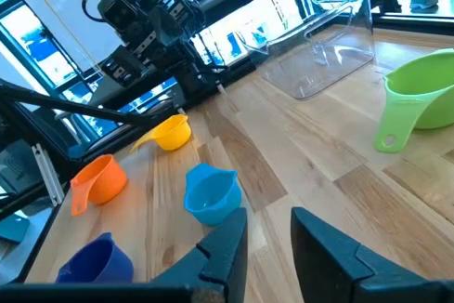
Q1. To move the view from the light blue cup located at <214, 193> over to the green cup located at <421, 80>, should the camera pan right or left?
A1. right

Q2. In the camera view, does sliding the green cup located at <421, 80> away from the light blue cup located at <214, 193> mean moving it left or right?
A2. right

